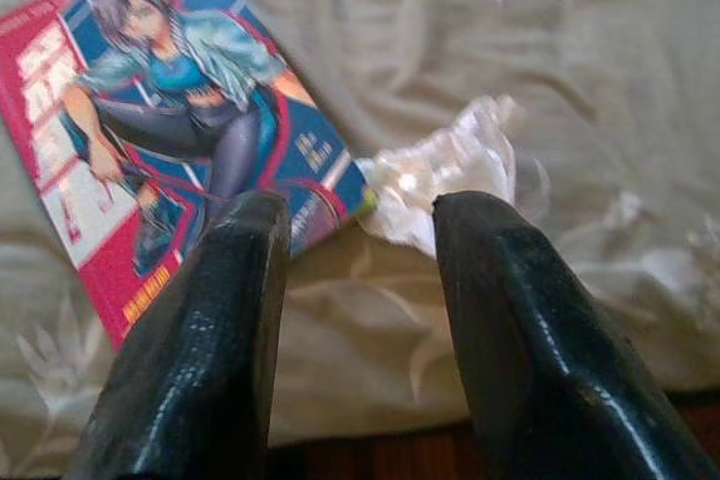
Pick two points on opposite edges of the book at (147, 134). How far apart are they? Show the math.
Physical size ≈ 14.0 cm
Edges: (38, 191), (285, 63)
Size in pixels = √((285 - 38)² + (191 - 63)²) = 278 px
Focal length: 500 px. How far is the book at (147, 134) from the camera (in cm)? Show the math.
Depth = focal length · physical size / size in pixels = 500 · 14.0 / 278 = 25.2 cm
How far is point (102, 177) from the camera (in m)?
0.249
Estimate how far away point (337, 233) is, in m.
0.256
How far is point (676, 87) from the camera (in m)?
0.292
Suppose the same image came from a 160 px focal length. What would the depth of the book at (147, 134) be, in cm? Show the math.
Depth = focal length · physical size / size in pixels = 160 · 14.0 / 278 = 8.1 cm
